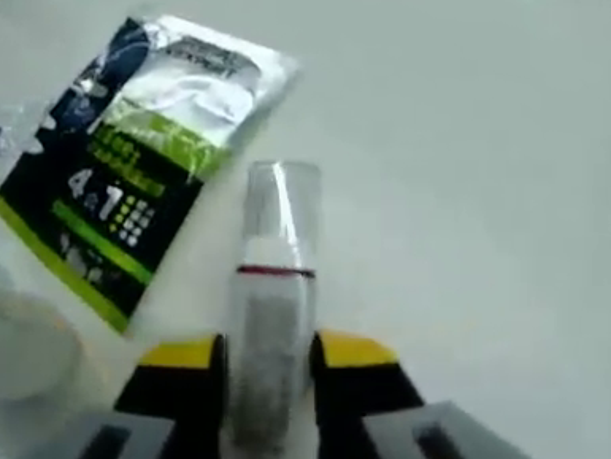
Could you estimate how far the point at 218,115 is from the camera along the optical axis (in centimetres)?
15.0

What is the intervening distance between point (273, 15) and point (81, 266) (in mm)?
178

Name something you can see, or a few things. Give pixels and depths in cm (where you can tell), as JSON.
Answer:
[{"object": "clear-capped bottle", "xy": [265, 313]}, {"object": "green-and-black sachet", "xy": [142, 186], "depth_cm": 13.7}, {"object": "white bench", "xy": [483, 75], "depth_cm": 17.3}]

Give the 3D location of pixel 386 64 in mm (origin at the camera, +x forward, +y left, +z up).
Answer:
(168, -48, 91)

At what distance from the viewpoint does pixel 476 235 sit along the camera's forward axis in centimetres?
14.6

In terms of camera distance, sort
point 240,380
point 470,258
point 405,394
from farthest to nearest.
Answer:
point 470,258, point 240,380, point 405,394

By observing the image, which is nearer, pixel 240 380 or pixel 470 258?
pixel 240 380

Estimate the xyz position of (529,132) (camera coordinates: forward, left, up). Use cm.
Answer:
(16.5, -14.0, 5.3)

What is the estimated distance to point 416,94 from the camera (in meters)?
0.164

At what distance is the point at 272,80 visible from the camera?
0.519ft

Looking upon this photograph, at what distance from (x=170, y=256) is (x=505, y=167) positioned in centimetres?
17.4

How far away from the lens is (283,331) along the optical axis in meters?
0.103

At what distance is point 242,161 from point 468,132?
0.397 feet

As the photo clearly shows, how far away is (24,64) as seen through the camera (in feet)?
0.507

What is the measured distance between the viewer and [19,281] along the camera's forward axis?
0.402 ft

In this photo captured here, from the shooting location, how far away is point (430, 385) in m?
0.128

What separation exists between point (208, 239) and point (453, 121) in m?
0.138

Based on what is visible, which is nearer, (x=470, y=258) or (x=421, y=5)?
(x=470, y=258)
